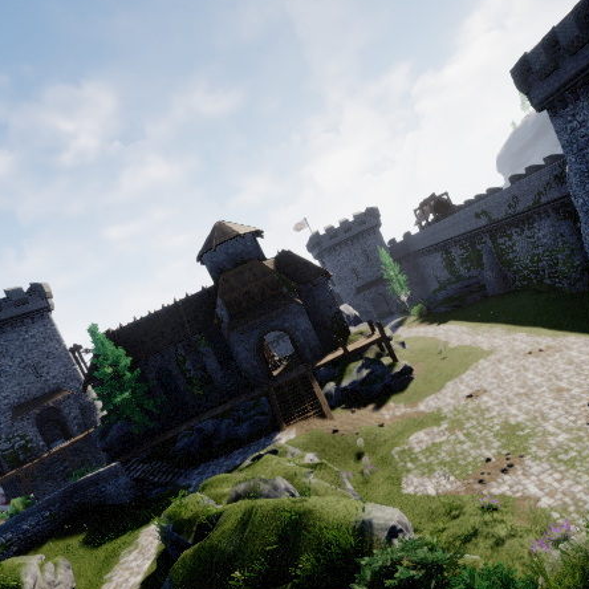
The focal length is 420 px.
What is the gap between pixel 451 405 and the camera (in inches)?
914

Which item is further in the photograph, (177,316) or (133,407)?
(177,316)

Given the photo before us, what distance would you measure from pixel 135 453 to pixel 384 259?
42802 millimetres

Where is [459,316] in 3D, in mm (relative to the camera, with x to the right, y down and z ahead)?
(17758, 2481, 44667)

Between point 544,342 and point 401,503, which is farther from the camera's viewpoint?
point 544,342

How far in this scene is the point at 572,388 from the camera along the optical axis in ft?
62.3

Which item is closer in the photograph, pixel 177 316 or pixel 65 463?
pixel 177 316

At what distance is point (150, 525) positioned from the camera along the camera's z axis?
2057cm

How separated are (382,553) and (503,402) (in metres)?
14.3

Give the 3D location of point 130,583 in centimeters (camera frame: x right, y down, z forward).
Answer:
(-588, 1045, 1492)

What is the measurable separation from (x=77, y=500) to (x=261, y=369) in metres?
14.4

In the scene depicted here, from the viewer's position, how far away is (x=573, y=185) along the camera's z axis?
89.2 feet

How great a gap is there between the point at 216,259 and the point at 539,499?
95.0ft

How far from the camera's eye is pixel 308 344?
32.7m

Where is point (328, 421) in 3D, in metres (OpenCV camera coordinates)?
(2.11, 7.78, 25.31)

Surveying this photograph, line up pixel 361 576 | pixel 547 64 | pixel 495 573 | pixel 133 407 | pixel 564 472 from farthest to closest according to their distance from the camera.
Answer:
pixel 133 407 → pixel 547 64 → pixel 564 472 → pixel 361 576 → pixel 495 573

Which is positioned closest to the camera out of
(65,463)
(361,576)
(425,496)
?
(361,576)

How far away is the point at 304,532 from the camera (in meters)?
10.8

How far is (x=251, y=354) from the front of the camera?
107ft

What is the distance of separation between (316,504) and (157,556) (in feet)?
27.6

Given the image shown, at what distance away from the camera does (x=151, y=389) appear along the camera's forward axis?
116 feet

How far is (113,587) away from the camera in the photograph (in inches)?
602

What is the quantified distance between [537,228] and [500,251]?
7516 mm
